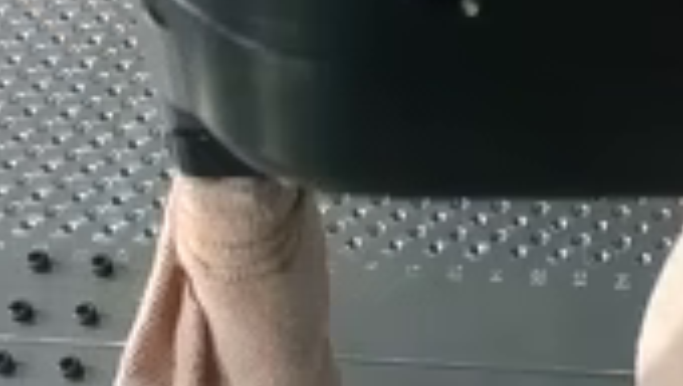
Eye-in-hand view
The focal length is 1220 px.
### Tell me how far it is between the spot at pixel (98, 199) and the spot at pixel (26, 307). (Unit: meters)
Approx. 0.074 meters.

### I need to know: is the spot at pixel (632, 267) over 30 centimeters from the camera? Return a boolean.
True

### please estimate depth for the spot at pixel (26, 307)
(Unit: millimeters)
Approx. 569 millimeters.

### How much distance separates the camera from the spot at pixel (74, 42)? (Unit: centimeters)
Approx. 70.6 centimeters.

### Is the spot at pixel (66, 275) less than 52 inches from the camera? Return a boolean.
True

